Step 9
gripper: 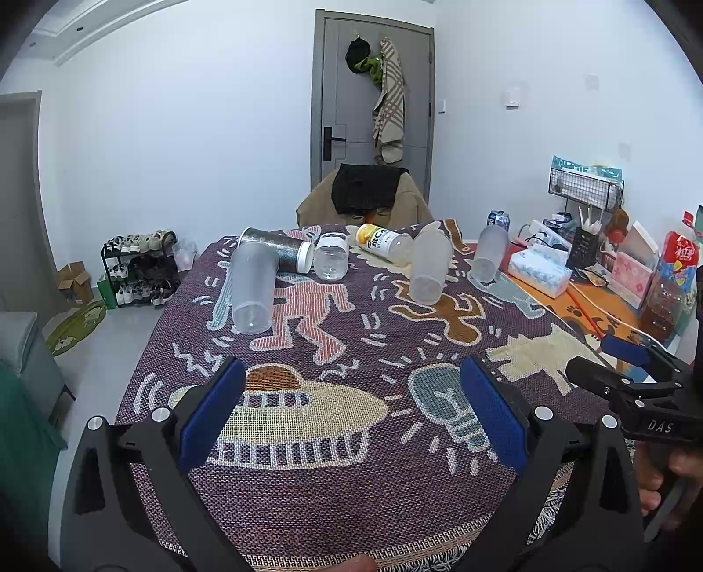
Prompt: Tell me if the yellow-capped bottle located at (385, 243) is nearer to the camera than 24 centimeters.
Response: no

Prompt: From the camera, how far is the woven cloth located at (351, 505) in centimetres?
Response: 16.2

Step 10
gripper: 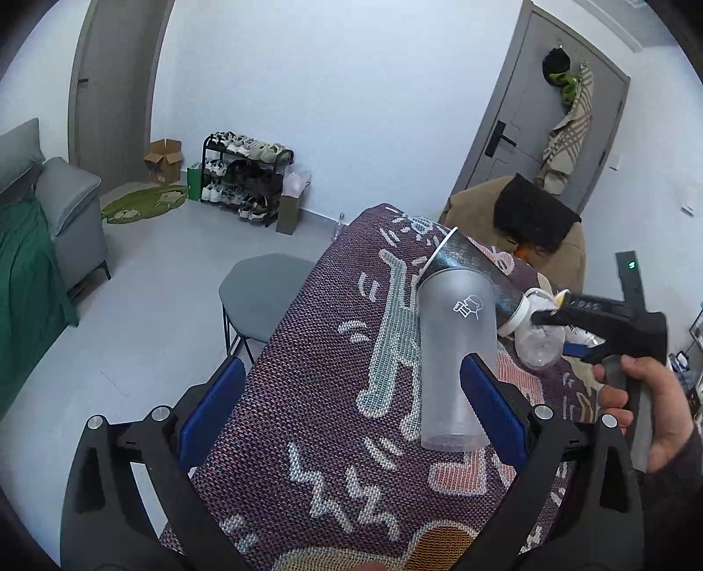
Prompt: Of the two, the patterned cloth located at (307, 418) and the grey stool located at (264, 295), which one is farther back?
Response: grey stool

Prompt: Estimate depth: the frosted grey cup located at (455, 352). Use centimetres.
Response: 19.2

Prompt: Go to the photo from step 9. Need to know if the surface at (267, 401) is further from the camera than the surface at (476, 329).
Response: no

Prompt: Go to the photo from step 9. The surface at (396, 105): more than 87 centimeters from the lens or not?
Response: yes

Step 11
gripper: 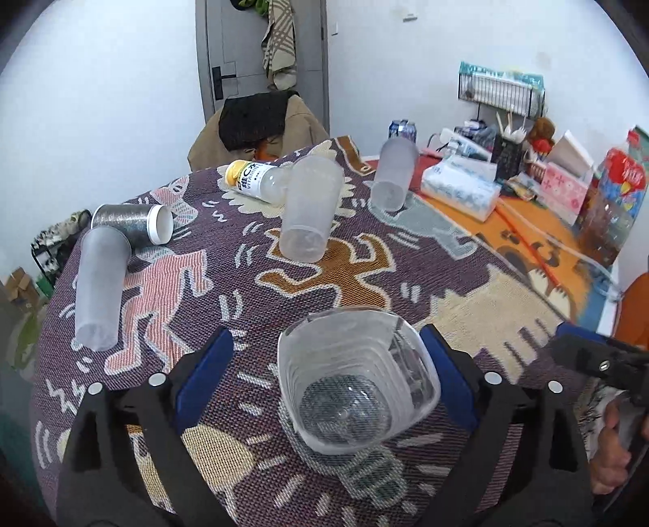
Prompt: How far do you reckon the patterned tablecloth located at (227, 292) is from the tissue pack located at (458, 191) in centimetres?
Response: 39.2

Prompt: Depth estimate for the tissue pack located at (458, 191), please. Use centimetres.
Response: 37.7

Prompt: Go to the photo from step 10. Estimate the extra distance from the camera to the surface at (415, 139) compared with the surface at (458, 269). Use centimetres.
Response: 117.5

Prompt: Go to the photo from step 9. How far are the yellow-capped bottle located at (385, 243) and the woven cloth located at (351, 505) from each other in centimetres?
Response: 48.2

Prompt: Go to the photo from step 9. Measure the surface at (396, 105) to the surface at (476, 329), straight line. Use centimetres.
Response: 167.9

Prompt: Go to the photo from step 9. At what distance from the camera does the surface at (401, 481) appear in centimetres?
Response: 18.2

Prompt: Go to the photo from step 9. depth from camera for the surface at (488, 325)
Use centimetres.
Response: 38.2

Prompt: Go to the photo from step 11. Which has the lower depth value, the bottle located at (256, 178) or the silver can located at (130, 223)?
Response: silver can

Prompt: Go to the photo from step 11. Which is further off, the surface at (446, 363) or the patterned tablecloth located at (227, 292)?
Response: patterned tablecloth located at (227, 292)

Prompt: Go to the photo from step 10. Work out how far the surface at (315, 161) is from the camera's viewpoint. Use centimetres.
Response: 164.6

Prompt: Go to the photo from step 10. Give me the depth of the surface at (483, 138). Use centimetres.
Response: 129.2

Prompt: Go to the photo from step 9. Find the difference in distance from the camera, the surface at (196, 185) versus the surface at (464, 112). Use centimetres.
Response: 22.5

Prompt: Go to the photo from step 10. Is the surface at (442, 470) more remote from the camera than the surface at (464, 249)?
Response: no

